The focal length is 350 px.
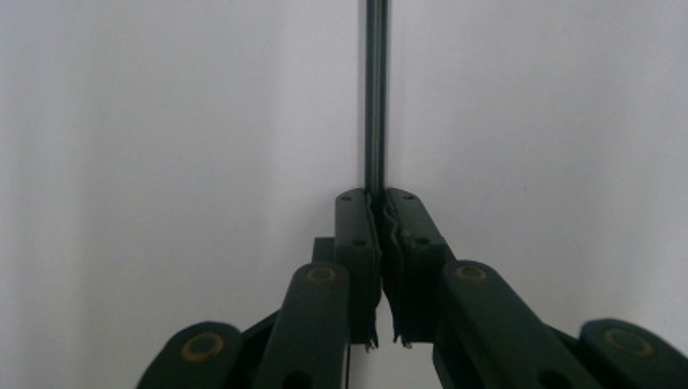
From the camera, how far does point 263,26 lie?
0.326 feet

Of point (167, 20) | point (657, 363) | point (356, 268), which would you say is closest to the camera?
point (657, 363)

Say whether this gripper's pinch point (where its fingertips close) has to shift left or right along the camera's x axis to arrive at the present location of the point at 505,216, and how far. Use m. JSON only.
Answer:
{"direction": "right", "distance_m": 0.041}

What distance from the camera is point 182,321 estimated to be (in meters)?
0.116

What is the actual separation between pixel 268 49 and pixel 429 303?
0.080 metres

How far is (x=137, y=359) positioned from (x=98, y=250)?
0.040 meters

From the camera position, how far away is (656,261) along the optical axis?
0.111m

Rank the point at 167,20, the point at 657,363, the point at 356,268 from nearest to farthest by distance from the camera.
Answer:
1. the point at 657,363
2. the point at 356,268
3. the point at 167,20

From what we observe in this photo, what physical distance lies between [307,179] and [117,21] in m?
0.070

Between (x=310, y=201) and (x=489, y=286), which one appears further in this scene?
(x=310, y=201)

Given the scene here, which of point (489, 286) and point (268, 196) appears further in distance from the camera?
point (268, 196)

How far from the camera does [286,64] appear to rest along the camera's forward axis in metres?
0.101

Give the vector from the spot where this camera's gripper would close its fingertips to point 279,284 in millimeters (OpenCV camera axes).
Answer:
(-29, 23, 2)

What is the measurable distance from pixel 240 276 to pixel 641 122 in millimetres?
131

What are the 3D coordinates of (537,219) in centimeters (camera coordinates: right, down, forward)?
(6.0, 0.8, 10.9)

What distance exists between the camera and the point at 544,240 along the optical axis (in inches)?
4.34

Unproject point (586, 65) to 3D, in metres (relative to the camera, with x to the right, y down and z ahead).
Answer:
(0.070, -0.037, 0.100)

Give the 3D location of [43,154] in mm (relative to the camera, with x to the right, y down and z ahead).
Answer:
(-92, -12, 107)

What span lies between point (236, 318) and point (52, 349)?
0.064m

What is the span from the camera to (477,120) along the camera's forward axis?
10.4 centimetres

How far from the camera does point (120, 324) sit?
0.384 feet

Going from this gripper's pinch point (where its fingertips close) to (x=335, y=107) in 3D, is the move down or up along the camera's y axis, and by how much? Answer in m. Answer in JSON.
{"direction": "up", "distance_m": 0.032}

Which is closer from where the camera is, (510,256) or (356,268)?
(356,268)

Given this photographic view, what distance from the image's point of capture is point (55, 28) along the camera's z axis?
10.0 centimetres

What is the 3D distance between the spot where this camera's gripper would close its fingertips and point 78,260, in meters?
0.095

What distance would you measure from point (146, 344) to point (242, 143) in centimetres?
7.6

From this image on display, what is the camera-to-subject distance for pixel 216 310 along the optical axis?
11.6cm
